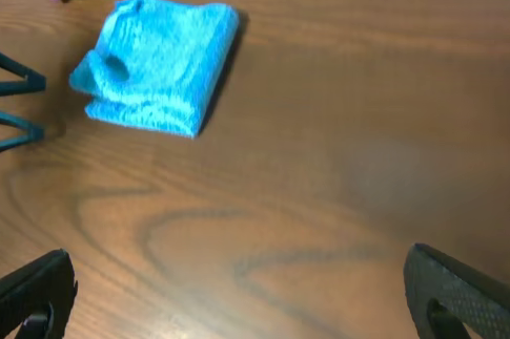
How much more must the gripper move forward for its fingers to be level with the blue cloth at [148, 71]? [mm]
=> 292 mm.
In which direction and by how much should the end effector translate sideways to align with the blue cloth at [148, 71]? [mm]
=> Left by 90 mm.
